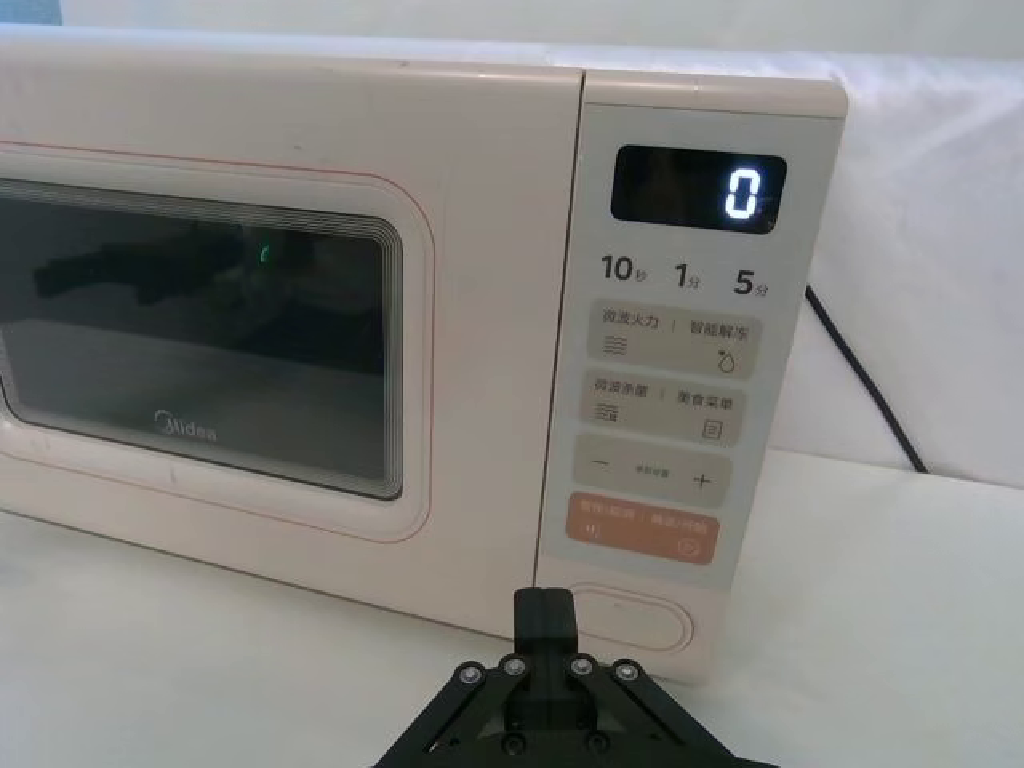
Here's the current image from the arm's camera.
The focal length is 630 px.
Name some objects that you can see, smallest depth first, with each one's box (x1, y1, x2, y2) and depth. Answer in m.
pink microwave oven: [0, 27, 846, 680], 0.248 m
black power cord: [805, 285, 928, 474], 0.489 m

